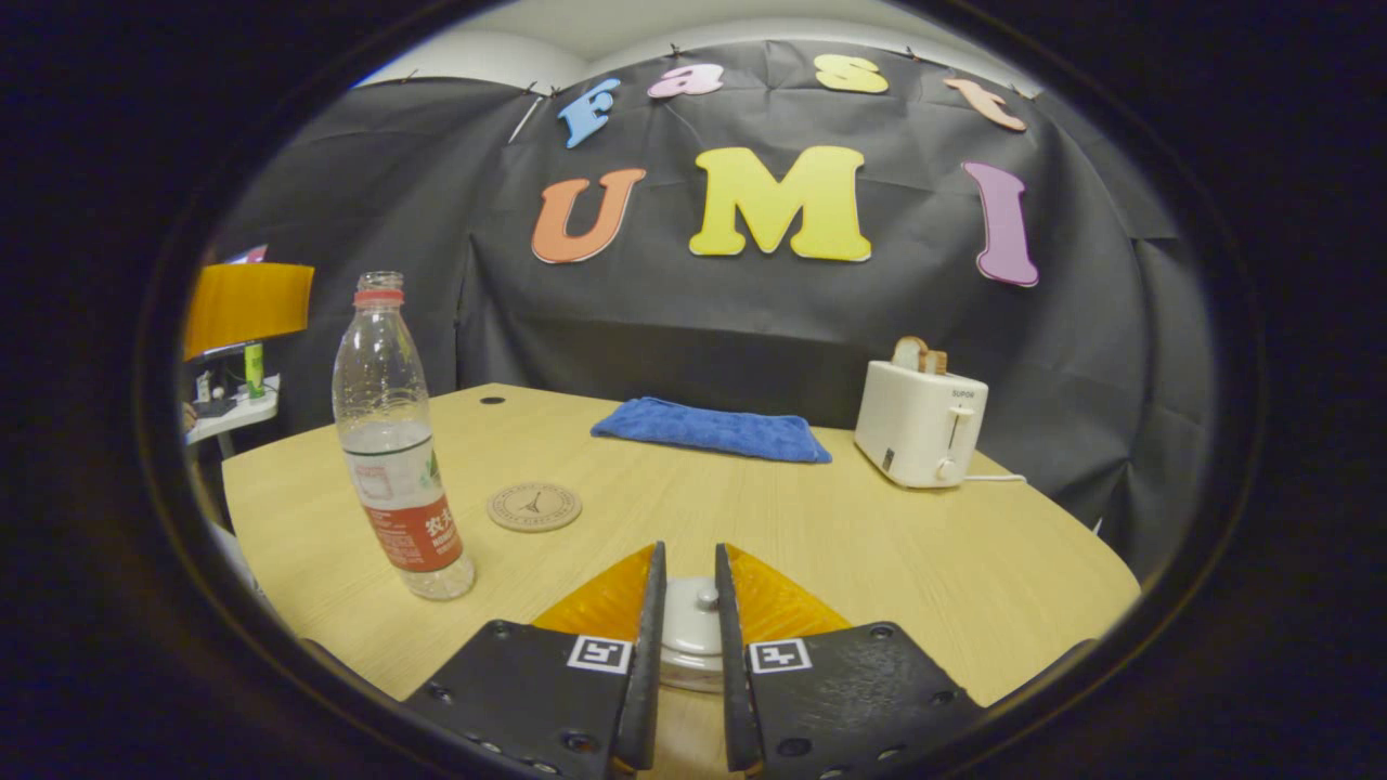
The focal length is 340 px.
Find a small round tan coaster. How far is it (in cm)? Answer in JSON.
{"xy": [532, 507], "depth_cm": 28.4}
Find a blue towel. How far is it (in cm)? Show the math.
Pixel: (657, 420)
Endpoints: (610, 415), (817, 442)
Apparent size = √((817 - 610)² + (442 - 415)²) = 209 px
Actual size ≈ 34.3 cm
Distance = focal length × actual size / apparent size = 340 × 34.3 / 209 = 55.8 cm
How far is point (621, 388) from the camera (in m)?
0.738
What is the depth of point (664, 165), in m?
0.653
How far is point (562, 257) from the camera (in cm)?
75.2
